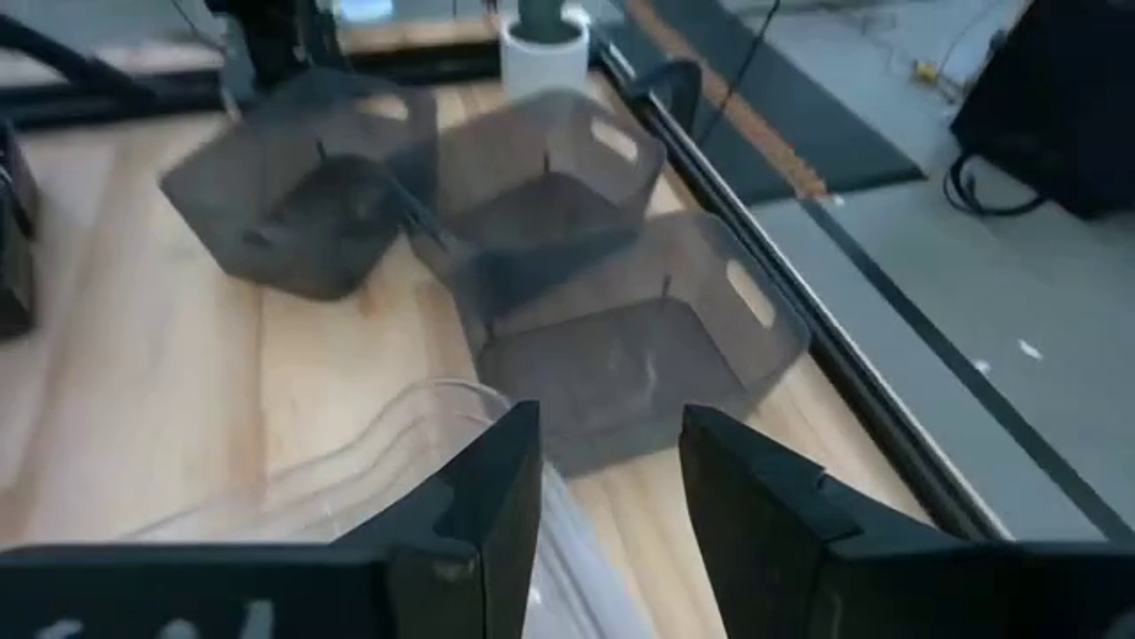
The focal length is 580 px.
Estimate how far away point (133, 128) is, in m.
0.589
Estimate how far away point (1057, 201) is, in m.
2.246
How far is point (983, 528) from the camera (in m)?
0.326
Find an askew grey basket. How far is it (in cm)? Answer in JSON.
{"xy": [286, 196], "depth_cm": 52.4}
